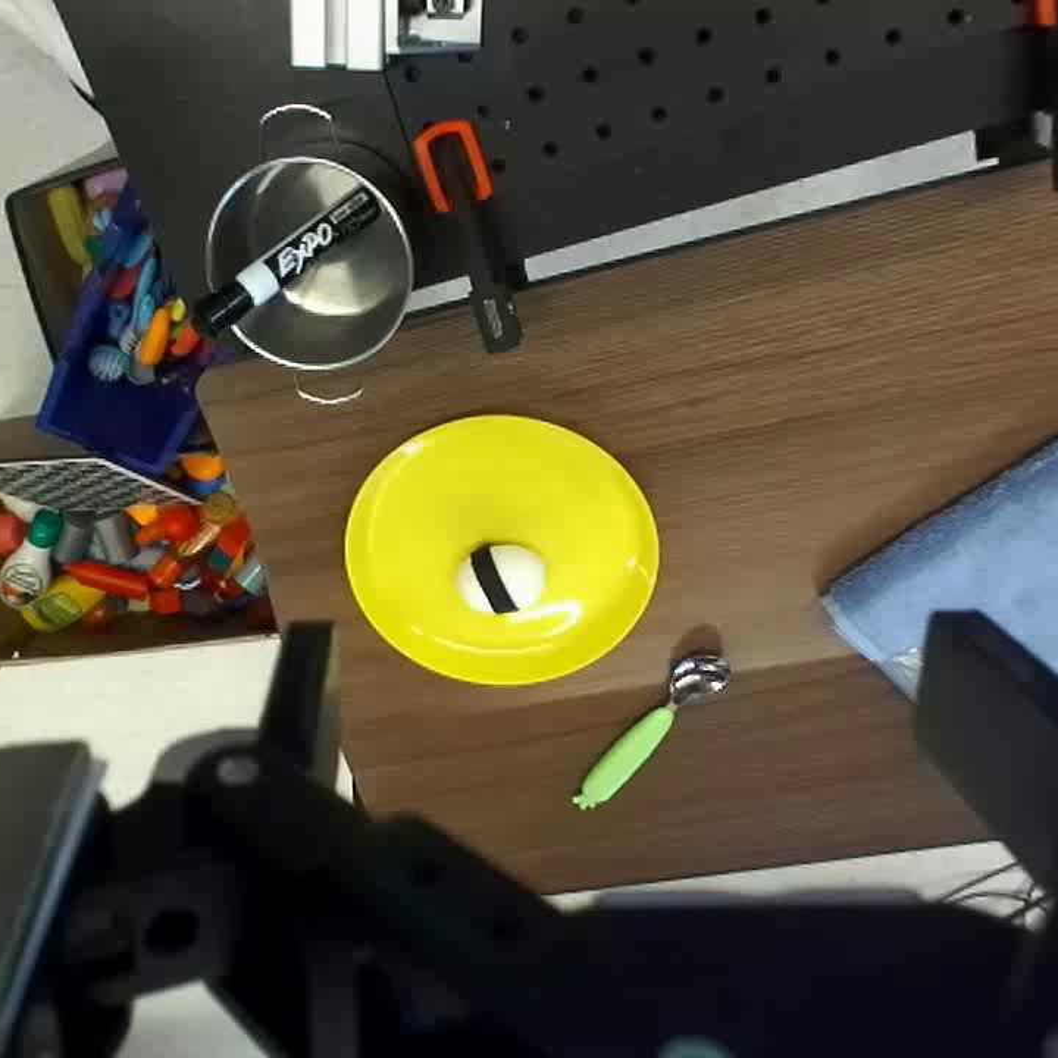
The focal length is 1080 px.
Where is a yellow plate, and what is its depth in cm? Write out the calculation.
Pixel: (495, 479)
Opposite edges: (346, 550), (657, 550)
Size in pixels = 657 - 346 = 311 px
Real size ≈ 19.0 cm
Distance from the camera = focal length × real size / size in pixels = 1080 × 19.0 / 311 = 66.0 cm
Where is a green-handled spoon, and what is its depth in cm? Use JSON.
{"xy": [698, 678], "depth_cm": 69.5}
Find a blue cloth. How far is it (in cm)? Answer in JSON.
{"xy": [1051, 553], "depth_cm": 61.0}
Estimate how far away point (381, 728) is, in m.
0.757
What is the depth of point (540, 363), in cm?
61.0
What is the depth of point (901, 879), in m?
0.785
